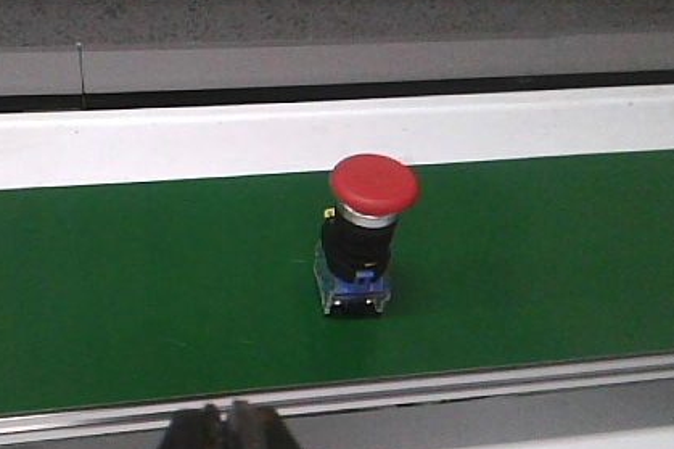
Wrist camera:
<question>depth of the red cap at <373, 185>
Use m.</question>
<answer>0.34 metres.</answer>
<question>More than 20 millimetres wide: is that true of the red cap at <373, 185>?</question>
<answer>Yes.</answer>
